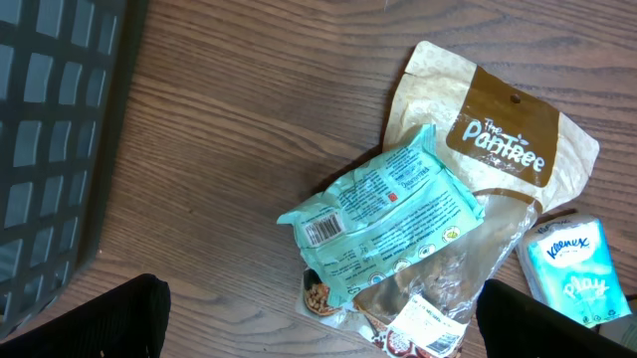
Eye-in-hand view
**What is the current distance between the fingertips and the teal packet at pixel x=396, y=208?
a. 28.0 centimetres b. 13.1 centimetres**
b. 13.1 centimetres

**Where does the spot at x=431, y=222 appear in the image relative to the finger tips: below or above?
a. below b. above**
b. above

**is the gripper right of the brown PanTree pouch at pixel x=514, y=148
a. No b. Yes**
a. No

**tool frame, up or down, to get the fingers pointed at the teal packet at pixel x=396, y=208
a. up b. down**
b. down

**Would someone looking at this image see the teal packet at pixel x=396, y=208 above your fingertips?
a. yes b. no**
a. yes

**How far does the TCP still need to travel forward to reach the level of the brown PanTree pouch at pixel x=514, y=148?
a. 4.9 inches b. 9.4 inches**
a. 4.9 inches

